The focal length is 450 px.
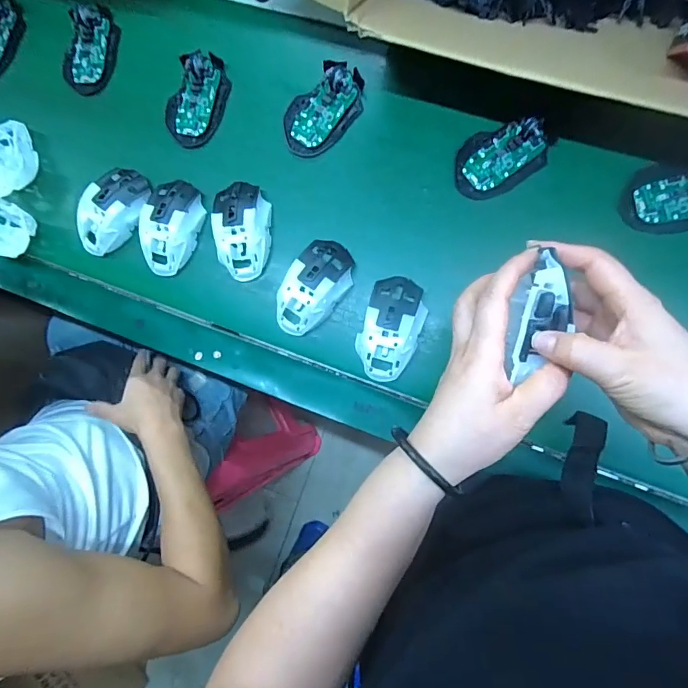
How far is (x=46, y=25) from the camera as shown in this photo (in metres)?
0.611

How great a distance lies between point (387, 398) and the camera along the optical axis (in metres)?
0.513

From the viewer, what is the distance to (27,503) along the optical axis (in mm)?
436

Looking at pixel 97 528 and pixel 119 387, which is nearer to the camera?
pixel 97 528

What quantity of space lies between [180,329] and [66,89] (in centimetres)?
37.2

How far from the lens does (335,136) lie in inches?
21.47

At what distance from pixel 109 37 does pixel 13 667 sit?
71.0 centimetres

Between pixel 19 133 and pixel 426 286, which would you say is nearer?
pixel 426 286

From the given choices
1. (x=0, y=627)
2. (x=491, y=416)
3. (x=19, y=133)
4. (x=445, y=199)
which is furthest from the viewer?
(x=19, y=133)

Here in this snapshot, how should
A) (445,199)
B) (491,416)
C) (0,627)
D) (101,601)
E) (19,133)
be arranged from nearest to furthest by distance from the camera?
(491,416), (0,627), (101,601), (445,199), (19,133)

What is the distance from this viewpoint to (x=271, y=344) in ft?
1.796

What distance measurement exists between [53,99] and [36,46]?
84 mm

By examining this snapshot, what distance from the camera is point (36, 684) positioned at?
3.434 ft

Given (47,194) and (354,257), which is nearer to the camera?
(354,257)

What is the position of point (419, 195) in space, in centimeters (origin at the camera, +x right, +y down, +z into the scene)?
(8.9, -17.4, 52.8)

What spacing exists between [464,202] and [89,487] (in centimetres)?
56.8

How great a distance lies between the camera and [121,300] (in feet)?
1.890

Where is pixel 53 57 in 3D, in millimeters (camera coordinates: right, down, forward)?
(-393, -389, 610)

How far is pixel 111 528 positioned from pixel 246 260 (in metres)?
0.365

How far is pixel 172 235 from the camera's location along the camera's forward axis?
542 mm

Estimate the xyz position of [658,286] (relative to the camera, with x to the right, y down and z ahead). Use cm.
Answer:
(36.4, -6.6, 52.1)

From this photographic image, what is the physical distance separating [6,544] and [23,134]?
515mm

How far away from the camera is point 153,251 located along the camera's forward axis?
0.548 m
